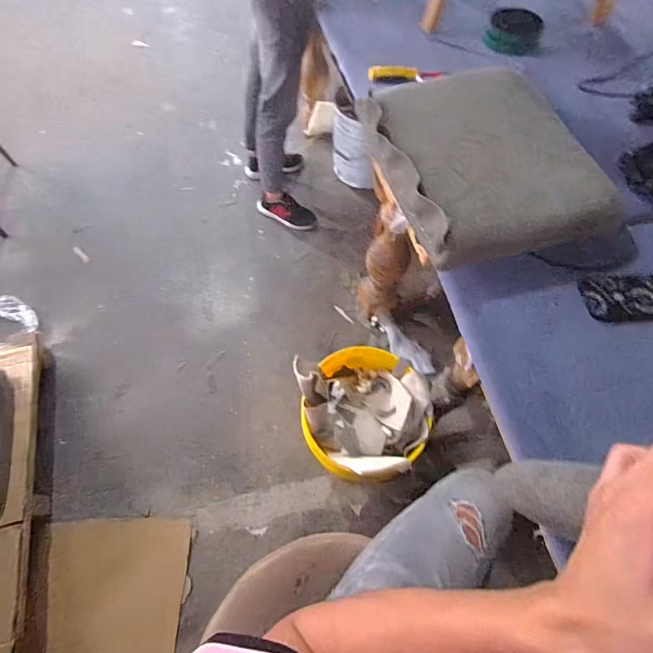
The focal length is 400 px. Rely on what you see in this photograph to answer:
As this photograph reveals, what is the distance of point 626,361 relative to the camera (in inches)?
25.46

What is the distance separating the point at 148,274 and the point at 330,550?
1.255m

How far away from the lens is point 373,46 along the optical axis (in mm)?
1067

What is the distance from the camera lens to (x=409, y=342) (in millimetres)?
1442

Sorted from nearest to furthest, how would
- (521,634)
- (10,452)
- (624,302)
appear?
(521,634)
(624,302)
(10,452)

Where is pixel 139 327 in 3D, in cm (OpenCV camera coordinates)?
(-69.1, 0.3, 143.5)

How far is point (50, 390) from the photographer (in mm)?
1270

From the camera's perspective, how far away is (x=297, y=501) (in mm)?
1238

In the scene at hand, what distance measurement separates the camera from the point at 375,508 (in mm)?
1238

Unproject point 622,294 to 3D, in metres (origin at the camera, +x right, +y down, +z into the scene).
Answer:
(0.498, -0.054, 0.680)

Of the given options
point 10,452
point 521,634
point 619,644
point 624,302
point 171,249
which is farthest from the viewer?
point 171,249

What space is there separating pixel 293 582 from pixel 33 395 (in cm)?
106.6

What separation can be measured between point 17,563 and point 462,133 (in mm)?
1543

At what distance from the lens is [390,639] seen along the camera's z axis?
12.46 inches

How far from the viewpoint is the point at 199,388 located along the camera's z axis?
1.365 meters

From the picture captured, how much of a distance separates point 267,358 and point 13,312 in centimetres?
95.4

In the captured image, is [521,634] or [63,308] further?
[63,308]

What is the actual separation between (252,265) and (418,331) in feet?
2.249

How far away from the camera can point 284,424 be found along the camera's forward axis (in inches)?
51.67

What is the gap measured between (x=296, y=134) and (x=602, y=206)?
1528 mm

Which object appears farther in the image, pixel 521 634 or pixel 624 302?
pixel 624 302

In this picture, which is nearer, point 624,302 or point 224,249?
point 624,302

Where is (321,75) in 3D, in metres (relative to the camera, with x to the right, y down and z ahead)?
(-0.024, -1.125, 1.733)
